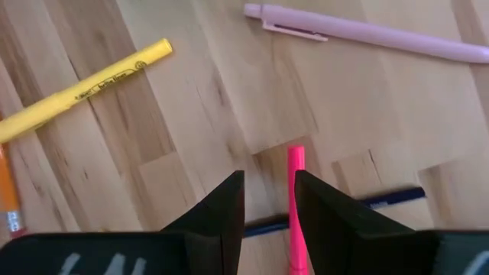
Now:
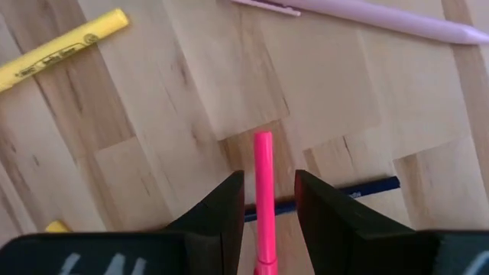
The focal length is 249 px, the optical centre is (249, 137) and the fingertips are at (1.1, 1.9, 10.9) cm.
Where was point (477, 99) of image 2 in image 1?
out of view
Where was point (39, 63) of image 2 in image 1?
[95, 87]
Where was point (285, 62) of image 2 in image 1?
[314, 82]
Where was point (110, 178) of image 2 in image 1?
[151, 189]
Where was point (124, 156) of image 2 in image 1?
[165, 169]
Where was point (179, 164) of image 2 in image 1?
[215, 176]
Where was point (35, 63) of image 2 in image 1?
[92, 87]
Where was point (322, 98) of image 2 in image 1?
[348, 114]
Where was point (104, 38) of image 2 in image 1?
[151, 64]
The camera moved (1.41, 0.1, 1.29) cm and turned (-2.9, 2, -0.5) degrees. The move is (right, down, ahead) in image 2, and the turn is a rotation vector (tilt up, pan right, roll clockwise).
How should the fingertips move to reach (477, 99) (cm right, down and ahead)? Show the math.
Same point in image 1: out of view, so can't triangulate
Depth ≈ 13.4 cm
Right of the camera ≈ 12.5 cm
Down from the camera ≈ -2.1 cm
From the fingertips = (right, down, depth) − fingertips = (12.5, -2.1, 13.4) − (1.1, 1.9, 10.9) = (11.4, -4.0, 2.5) cm
If I closed now, would that point be between the fingertips? no
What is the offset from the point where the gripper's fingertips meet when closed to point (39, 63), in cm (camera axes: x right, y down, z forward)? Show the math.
Same point in image 1: (95, 87)
Lens distortion: small
Corrected for the turn = (95, 87) rotated by (2.9, -2, 0.5) degrees = (81, 71)
Shift in x = 81 − 39 = 42 px
Pixels from centre = 81 − 249 = -168 px
Depth = (focal length × move right − pixels from centre × move ahead) ÷ shift = (249 × 1.41 − (-168) × 1.29) ÷ 42 = (351.09 − (-216.72)) ÷ 42 = 567.81 ÷ 42 = 13.5 cm
Right of the camera ≈ -11.6 cm
Down from the camera ≈ -4.1 cm
From the fingertips = (right, down, depth) − fingertips = (-11.6, -4.1, 13.5) − (1.1, 1.9, 10.9) = (-12.7, -6.0, 2.6) cm
If I closed now, would that point be between the fingertips? no
